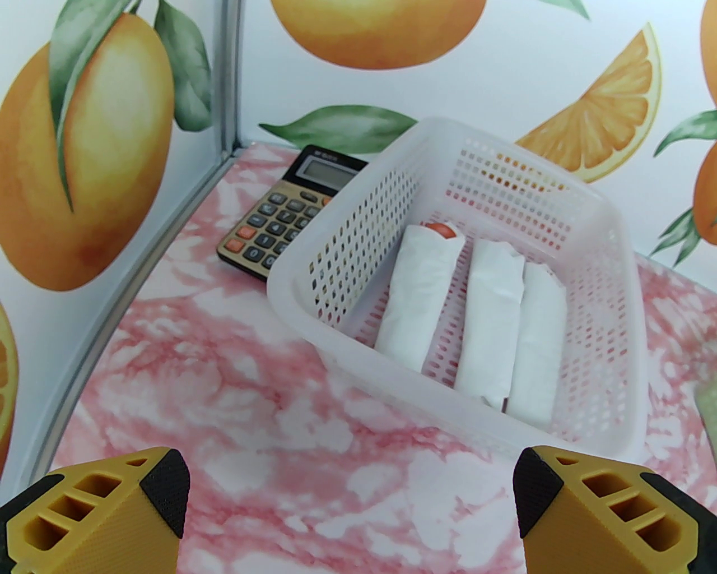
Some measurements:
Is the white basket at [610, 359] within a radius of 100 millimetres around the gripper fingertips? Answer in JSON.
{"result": false}
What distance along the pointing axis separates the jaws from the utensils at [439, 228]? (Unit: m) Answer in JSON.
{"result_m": 0.295}
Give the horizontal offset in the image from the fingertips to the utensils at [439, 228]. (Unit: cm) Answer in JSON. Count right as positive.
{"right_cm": 10.9}
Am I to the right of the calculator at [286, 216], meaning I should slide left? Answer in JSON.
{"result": true}
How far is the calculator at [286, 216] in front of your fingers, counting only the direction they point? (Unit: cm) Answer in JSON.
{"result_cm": 30.8}
